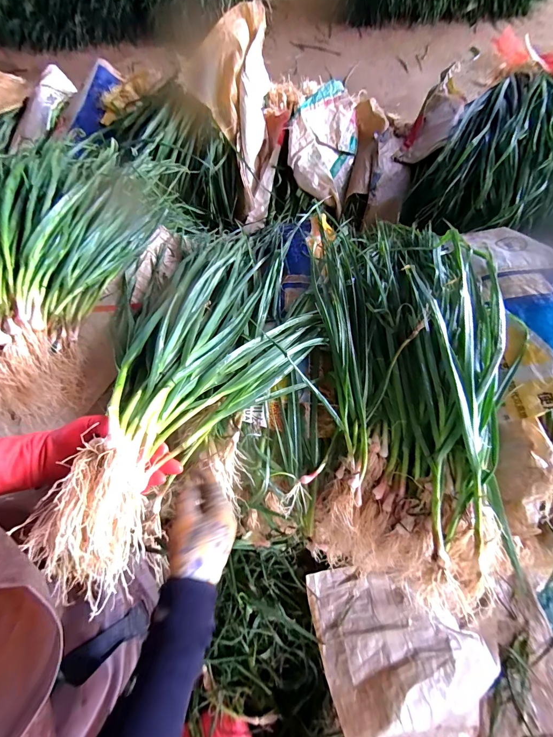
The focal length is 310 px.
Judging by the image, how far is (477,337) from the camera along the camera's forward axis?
0.53 metres

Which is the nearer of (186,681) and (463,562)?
(186,681)

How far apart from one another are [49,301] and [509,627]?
1579 millimetres

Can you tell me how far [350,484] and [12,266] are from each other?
68.6cm

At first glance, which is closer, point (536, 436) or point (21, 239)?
point (536, 436)

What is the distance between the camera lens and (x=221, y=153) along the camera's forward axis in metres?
0.92

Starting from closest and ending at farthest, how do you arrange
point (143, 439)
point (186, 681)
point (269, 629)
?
point (186, 681) → point (143, 439) → point (269, 629)

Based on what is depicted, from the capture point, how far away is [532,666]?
0.98 meters

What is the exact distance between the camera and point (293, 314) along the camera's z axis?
1.893ft

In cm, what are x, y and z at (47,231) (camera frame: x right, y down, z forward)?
(-42.7, -25.5, 57.8)

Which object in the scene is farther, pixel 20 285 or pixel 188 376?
pixel 20 285

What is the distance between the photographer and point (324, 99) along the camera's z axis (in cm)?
97.8

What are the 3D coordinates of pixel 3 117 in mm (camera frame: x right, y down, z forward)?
(-846, -778, 959)

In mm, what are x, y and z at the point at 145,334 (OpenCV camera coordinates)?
(-201, -52, 477)

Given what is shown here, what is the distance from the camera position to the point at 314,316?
56.4 centimetres

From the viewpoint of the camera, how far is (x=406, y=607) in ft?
2.85

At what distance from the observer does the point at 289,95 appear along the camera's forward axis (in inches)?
41.41

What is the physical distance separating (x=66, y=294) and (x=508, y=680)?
5.395ft

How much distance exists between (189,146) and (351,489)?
1.00 metres

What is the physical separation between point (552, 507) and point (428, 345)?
31.1 centimetres

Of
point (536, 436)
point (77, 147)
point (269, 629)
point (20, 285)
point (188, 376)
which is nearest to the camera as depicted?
point (188, 376)

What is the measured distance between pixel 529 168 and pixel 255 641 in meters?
1.40

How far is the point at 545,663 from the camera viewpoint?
98.8cm
